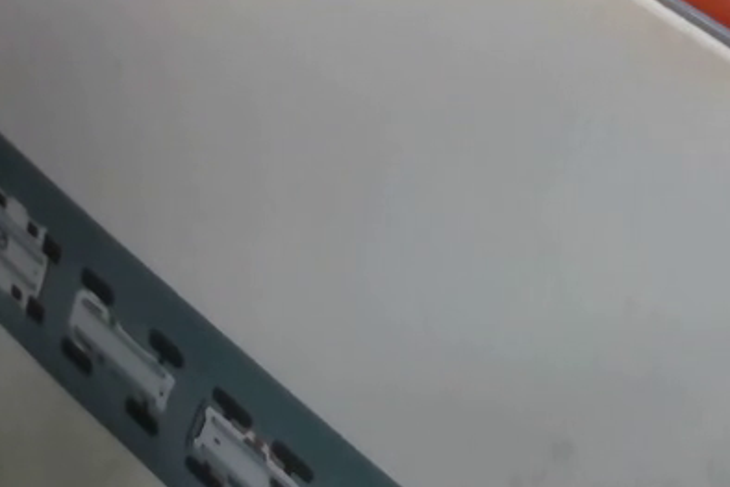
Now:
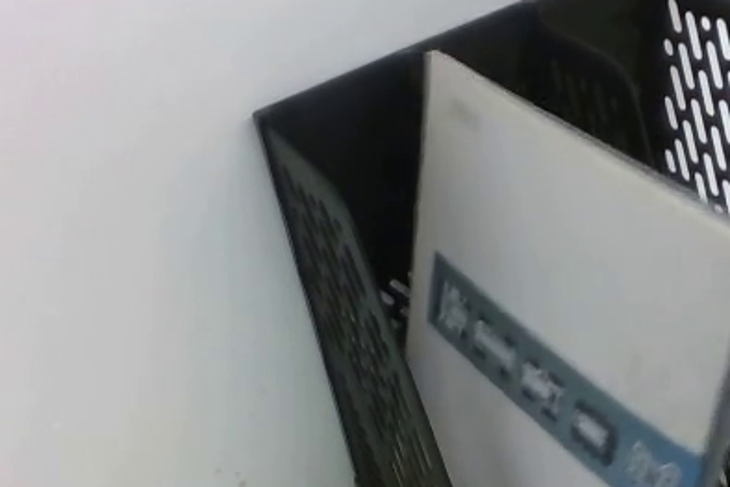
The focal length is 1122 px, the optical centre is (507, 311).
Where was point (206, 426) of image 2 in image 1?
out of view
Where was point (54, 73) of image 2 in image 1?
out of view
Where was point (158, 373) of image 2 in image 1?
out of view
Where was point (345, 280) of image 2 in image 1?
out of view
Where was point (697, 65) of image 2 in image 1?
out of view
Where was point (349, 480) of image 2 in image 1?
out of view
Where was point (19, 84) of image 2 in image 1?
out of view
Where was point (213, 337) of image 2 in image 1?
out of view
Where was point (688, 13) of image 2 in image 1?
out of view
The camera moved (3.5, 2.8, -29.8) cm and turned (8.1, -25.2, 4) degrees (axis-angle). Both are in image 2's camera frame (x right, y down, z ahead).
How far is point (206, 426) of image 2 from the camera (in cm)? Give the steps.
Match in image 1: out of view, so can't triangulate
Depth by eye ~ 63.9 cm
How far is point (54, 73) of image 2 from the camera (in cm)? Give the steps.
Match in image 1: out of view, so can't triangulate
Depth by eye ~ 49.4 cm
